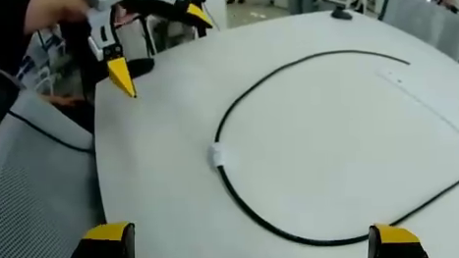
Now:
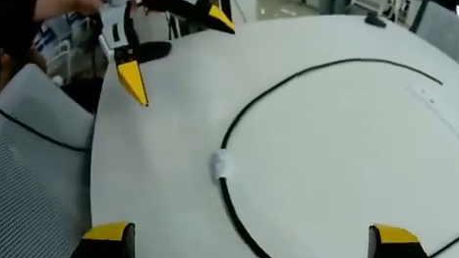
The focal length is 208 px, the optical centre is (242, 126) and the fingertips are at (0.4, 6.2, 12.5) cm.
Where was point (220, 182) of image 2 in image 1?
[219, 170]
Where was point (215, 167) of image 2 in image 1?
[212, 158]
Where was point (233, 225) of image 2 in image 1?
[236, 204]
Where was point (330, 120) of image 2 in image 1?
[309, 107]
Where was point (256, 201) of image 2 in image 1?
[252, 182]
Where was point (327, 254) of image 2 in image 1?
[320, 217]
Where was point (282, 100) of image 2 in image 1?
[264, 95]
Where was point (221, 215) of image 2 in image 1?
[223, 197]
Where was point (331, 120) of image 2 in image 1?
[309, 107]
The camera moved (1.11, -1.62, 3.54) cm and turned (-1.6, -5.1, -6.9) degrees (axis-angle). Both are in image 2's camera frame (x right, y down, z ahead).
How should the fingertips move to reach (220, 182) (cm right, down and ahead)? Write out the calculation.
Match in image 1: (219, 170)
Lens distortion: too large to triangulate
Estimated depth ≈ 20.9 cm
Right of the camera ≈ -2.3 cm
Down from the camera ≈ 5.9 cm
Offset = (right, down, depth) - fingertips = (-2.3, 5.9, 20.9) - (0.4, 6.2, 12.5) = (-2.7, -0.3, 8.4) cm
Between the fingers? no
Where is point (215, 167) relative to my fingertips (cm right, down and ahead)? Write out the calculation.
Match in image 1: (212, 158)
Lens distortion: small
Without the rotation = (212, 158) rotated by (1.6, 5.1, 6.9) degrees = (228, 149)
Parallax in y = 149 - 167 = -18 px
Pixels from centre = 149 - 126 = 23 px
Depth = (focal length · move down - pixels from centre · move ahead) / parallax = (208 · (-1.62) - 23 · 3.54) / (-18) = (-336.96 - 81.42) / (-18) = -418.38 / (-18) = 23.2 cm
Right of the camera ≈ -3.1 cm
Down from the camera ≈ 4.7 cm
Offset = (right, down, depth) - fingertips = (-3.1, 4.7, 23.2) - (0.4, 6.2, 12.5) = (-3.5, -1.5, 10.7) cm
Between the fingers? no
